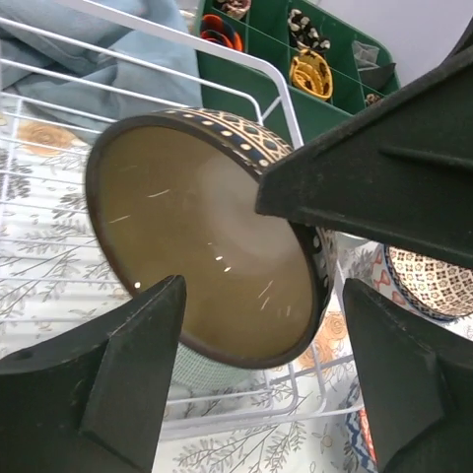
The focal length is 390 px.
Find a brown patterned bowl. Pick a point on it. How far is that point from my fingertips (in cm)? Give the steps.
Where the fingertips would meet: at (263, 286), depth ≈ 14.9 cm
Brown patterned bowl: at (172, 174), depth ≈ 15.9 cm
Forward = object depth - fingertip depth = 15.9 - 14.9 = 1.0 cm
Right of the fingertips ≈ -3.7 cm
Down from the fingertips ≈ -4.5 cm
Total distance = √(forward² + right² + down²) = √(1.0² + (-3.7)² + (-4.5)²) = 5.9 cm
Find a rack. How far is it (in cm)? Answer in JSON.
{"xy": [11, 187], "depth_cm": 30.8}
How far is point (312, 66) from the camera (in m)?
0.511
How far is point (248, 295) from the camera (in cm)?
17.2
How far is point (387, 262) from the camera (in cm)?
38.7
